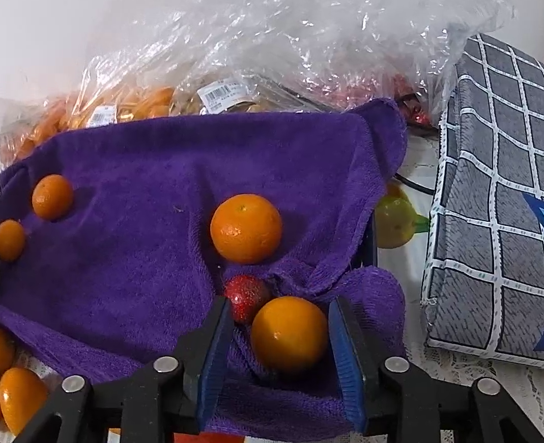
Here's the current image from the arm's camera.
Q1. Which is the more distant of the orange seen at 288,334 and the strawberry seen at 244,293? Answer in a sentence.
A1. Given the orange seen at 288,334 and the strawberry seen at 244,293, the farther one from the lens is the strawberry.

Q2. Estimate the camera's range to the spot at 252,400. Measure in cm. Answer in a sentence.
A2. From where the picture was taken, the spot at 252,400 is about 9.6 cm away.

Q3. Ranking the spot at 62,57 and the spot at 165,192 by distance from the camera, which comes out farther? Answer in a sentence.
A3. Between the spot at 62,57 and the spot at 165,192, the object deeper in the scene is the spot at 62,57.

Q4. How much is the distance from the orange seen at 288,334 to the strawberry seen at 244,293 in cm? Answer in a sentence.
A4. distance from the orange seen at 288,334 to the strawberry seen at 244,293 is roughly 3.3 cm

Q5. Which is closer to where the photo was taken from, the spot at 96,264 or the spot at 395,329? Answer in a sentence.
A5. The nearer to the camera, of the spot at 96,264 and the spot at 395,329, is the spot at 395,329.

Q6. In this picture, how far from the camera is the spot at 156,35 in cm? Use a full sentence.
A6. The distance from the camera to the spot at 156,35 comes out to 31.8 cm.

Q7. From the camera's point of view, is the spot at 516,207 more than 7.4 cm away? Answer yes or no.
A7. yes

